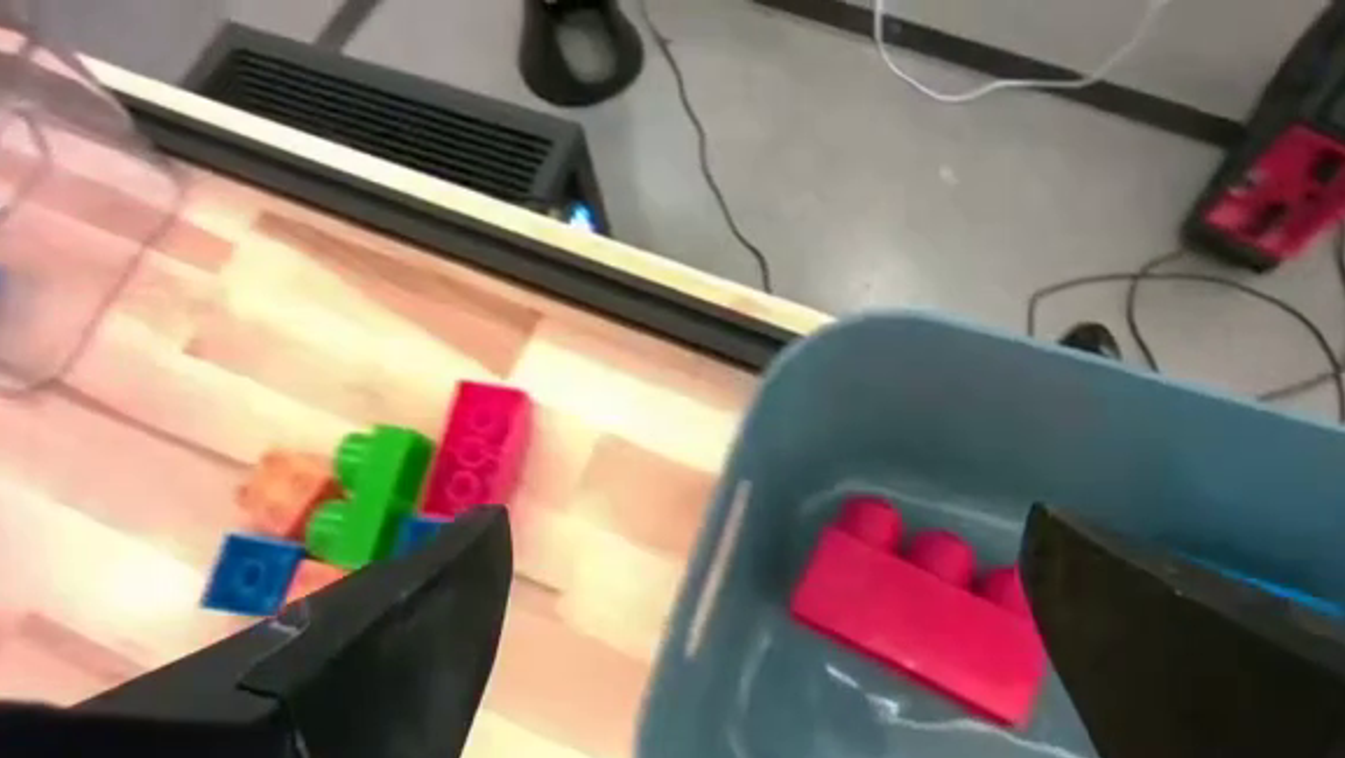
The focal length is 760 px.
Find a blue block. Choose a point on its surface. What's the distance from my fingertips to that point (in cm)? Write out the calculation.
Where the fingertips would meet: pixel (786, 542), depth ≈ 10.9 cm
Blue block: pixel (257, 567), depth ≈ 32.1 cm
Forward = object depth - fingertip depth = 32.1 - 10.9 = 21.2 cm
Right of the fingertips ≈ -20.5 cm
Down from the fingertips ≈ 4.7 cm
Distance = sqrt(forward^2 + right^2 + down^2) = sqrt(21.2^2 + (-20.5)^2 + 4.7^2) = 29.9 cm
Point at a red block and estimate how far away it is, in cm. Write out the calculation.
Location: (486, 439)
Opposite edges: (441, 442), (519, 468)
Span in pixels = sqrt((519 - 441)^2 + (468 - 442)^2) = 82 px
Real span ≈ 3.6 cm
Distance from the camera = focal length * real span / span in pixels = 760 * 3.6 / 82 = 33.4 cm
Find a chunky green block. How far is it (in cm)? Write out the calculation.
Location: (381, 462)
Opposite edges: (342, 564), (395, 427)
Span in pixels = sqrt((395 - 342)^2 + (564 - 427)^2) = 147 px
Real span ≈ 6.0 cm
Distance from the camera = focal length * real span / span in pixels = 760 * 6.0 / 147 = 31.0 cm
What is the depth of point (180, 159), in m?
0.419
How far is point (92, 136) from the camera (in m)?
0.423
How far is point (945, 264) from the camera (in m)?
1.330
